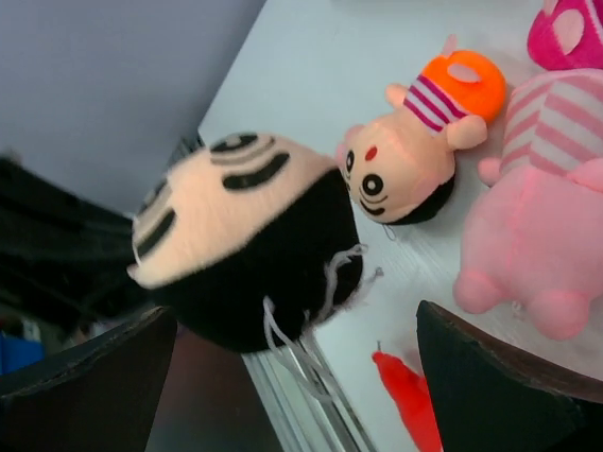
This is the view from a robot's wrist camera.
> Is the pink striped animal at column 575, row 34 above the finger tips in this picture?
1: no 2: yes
2: yes
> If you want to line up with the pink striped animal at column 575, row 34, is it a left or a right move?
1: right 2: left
1: right
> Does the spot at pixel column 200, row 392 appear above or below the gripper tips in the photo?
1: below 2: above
1: below
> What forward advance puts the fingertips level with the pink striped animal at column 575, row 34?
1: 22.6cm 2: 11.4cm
1: 22.6cm
